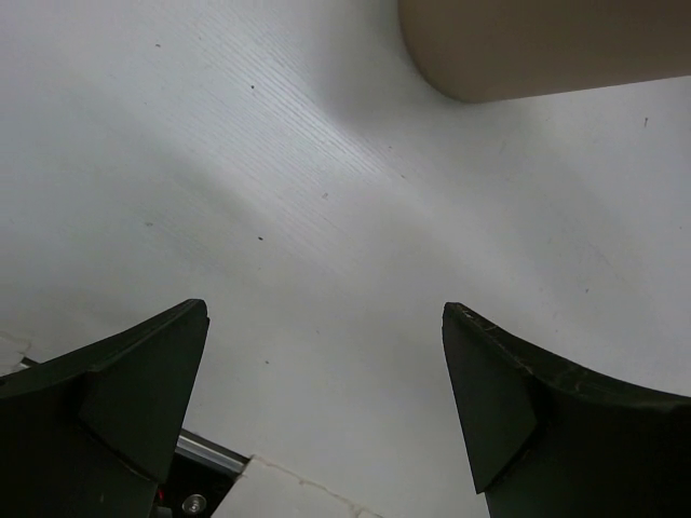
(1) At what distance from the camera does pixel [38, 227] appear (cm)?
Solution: 30.1
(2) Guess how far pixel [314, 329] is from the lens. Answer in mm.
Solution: 388
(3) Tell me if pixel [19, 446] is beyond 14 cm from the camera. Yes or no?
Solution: No
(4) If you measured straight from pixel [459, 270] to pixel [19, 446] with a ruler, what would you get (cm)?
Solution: 40.1
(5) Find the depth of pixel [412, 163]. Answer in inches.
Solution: 15.2
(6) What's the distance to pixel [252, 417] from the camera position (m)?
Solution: 0.385
